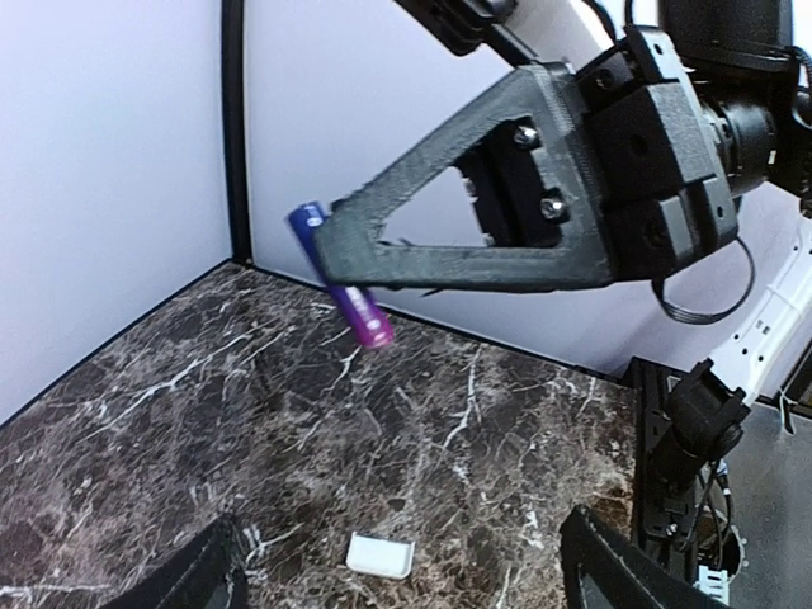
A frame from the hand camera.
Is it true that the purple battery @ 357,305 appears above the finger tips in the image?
yes
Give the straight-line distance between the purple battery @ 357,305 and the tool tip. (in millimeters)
60 mm
